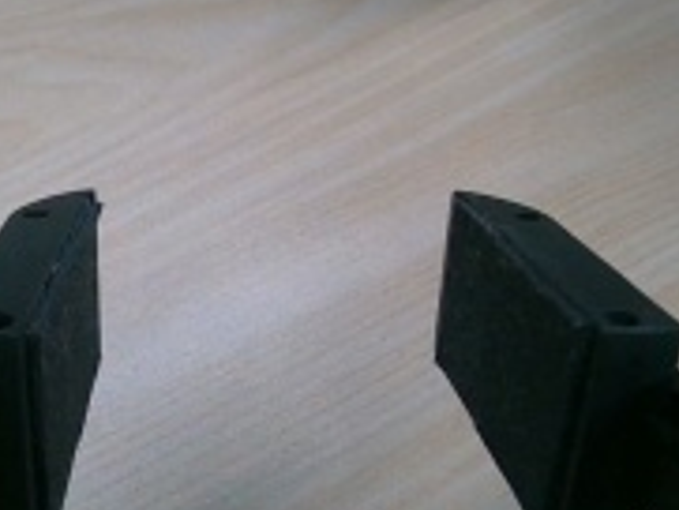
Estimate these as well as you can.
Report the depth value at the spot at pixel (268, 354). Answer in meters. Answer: 0.151 meters.
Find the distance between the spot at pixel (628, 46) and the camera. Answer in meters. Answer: 0.217 meters.
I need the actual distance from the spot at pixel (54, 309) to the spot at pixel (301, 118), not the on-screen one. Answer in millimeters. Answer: 113 millimeters.
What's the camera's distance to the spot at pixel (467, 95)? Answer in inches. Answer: 7.8 inches.
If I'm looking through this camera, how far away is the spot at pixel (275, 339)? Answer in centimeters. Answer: 15.3 centimeters.
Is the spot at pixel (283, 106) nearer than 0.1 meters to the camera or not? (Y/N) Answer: N.
